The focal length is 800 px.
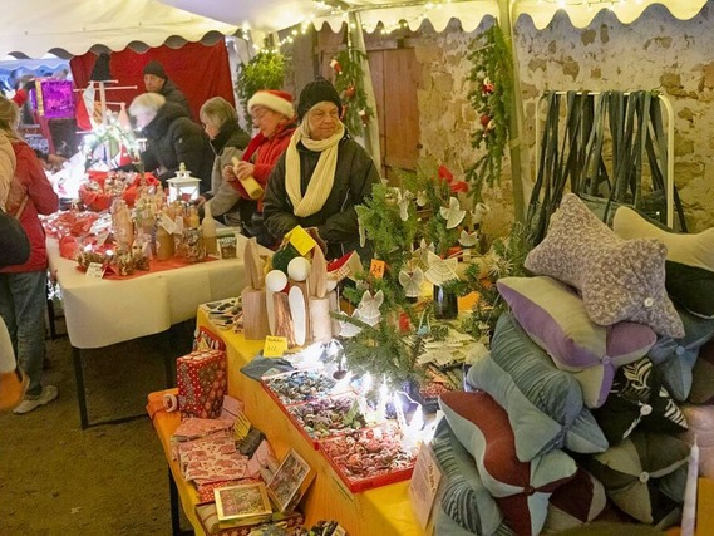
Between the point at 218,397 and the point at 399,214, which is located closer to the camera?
the point at 399,214

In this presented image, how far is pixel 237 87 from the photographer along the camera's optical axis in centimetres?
734

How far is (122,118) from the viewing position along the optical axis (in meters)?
5.74

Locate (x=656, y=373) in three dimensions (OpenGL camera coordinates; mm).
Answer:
(543, -191, -1445)

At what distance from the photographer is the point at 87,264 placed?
3.94 meters

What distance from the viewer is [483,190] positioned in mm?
5014

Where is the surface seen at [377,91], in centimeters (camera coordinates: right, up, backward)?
(16, 141, -642)

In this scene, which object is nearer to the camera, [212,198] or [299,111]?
[299,111]

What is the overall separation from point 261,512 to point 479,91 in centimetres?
240

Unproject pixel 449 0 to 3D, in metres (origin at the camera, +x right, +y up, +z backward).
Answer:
(0.47, 1.35, -4.04)

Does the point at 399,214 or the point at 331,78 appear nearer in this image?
the point at 399,214

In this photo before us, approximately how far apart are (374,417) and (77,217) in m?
3.22

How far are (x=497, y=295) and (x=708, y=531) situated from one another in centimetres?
83

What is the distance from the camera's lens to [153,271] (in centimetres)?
391

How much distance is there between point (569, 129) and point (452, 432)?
165cm

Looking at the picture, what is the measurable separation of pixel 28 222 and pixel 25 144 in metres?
0.39

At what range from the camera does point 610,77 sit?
3770mm

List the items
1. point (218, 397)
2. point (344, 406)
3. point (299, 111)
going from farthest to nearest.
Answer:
point (299, 111)
point (218, 397)
point (344, 406)

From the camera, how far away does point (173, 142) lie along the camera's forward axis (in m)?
5.78

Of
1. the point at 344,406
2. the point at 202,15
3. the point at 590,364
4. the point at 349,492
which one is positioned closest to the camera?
the point at 590,364

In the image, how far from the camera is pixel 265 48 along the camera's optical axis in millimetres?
6698

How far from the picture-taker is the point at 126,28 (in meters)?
6.15

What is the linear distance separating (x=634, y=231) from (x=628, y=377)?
36 cm
